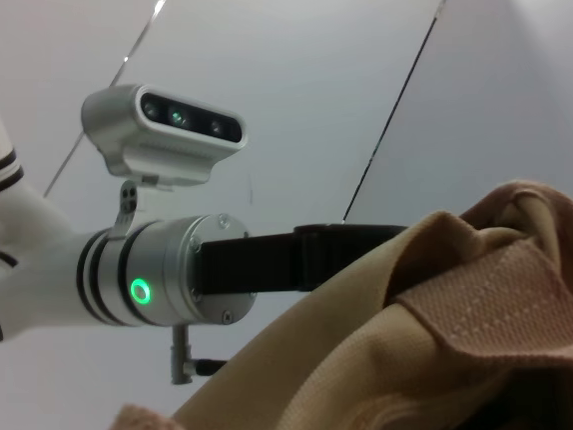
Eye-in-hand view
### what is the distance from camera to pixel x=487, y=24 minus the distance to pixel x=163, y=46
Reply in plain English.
Taking pixel x=163, y=46 as the reference, pixel x=487, y=24 is farther away by 17.4 cm.

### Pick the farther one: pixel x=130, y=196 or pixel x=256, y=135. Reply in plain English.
Of pixel x=130, y=196 and pixel x=256, y=135, the more distant from the viewpoint is pixel x=256, y=135.

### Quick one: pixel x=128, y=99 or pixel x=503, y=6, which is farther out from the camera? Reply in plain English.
Checking pixel x=503, y=6 against pixel x=128, y=99, the farther from the camera turns out to be pixel x=503, y=6.

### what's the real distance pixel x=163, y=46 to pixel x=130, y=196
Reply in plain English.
A string stretched from pixel x=163, y=46 to pixel x=130, y=196 would measure 55.6 cm.

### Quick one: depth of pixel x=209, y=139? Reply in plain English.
The distance between the lens and pixel x=209, y=139 is 29.6 cm.

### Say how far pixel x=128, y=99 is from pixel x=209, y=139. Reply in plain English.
The direct distance between pixel x=128, y=99 and pixel x=209, y=139 works out to 4.9 cm.

